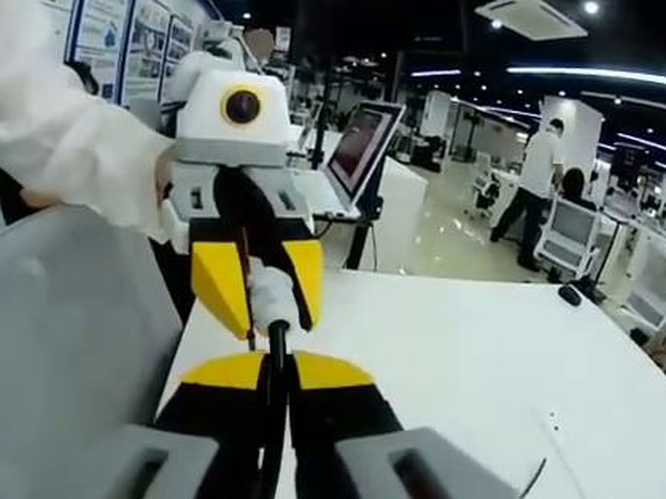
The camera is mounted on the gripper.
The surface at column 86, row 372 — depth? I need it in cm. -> 27.0 cm
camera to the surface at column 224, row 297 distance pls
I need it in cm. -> 13.6 cm
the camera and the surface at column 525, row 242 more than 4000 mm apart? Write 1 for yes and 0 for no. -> 0
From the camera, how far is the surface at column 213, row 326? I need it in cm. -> 51.1 cm
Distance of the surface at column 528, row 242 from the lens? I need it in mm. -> 3188 mm
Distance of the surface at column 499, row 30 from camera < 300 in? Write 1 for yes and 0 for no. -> 1
